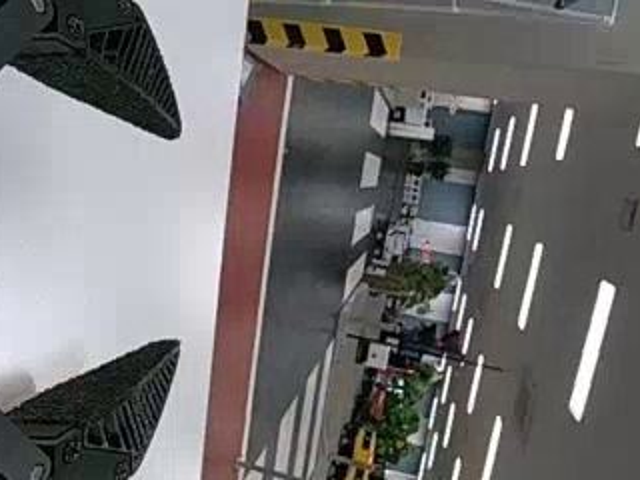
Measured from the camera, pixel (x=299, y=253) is 403 cm away.
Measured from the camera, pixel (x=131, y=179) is 36 cm away.
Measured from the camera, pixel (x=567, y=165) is 540 cm away.
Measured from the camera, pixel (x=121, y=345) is 39 cm away.
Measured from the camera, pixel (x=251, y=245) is 291 cm away.
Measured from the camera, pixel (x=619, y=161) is 386 cm away.
